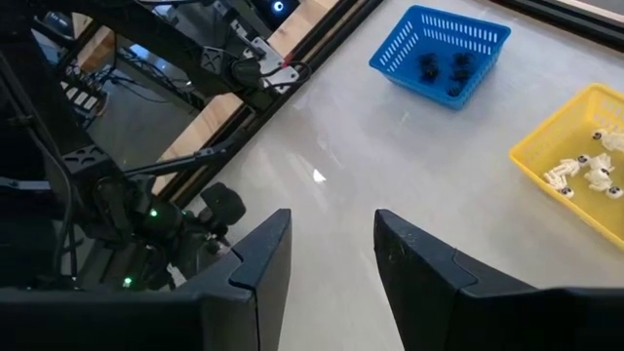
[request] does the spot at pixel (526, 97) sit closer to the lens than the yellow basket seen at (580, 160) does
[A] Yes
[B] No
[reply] [B]
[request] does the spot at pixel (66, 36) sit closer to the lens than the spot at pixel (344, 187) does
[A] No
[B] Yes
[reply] [A]
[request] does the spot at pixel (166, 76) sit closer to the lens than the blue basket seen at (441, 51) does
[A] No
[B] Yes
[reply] [A]
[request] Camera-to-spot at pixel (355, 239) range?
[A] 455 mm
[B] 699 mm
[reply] [A]
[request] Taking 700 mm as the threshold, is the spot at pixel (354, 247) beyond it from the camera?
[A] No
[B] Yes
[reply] [A]
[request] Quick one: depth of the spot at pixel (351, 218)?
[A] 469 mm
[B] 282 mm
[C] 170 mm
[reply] [A]
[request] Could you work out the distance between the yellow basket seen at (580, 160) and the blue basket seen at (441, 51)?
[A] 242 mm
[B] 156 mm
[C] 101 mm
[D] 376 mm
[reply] [A]
